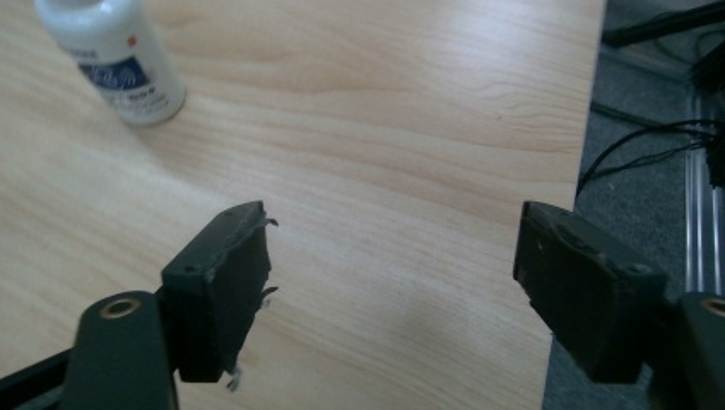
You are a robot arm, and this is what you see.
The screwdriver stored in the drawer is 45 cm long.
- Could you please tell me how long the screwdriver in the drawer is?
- The screwdriver in the drawer is 45 cm long.
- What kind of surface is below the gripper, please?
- A light wood-grain tabletop
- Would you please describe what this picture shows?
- A dark two-fingered gripper is open over a light wood-grain table with a white bottle at the upper left, and black cables and a grey floor are visible on the right.
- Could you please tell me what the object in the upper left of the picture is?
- A white bottle
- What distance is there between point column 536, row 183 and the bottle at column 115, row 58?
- Straight line: 170 mm.
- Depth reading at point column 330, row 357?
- Its depth is about 126 mm.
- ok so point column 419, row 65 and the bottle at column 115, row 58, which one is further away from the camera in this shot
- Point column 419, row 65 is more distant.
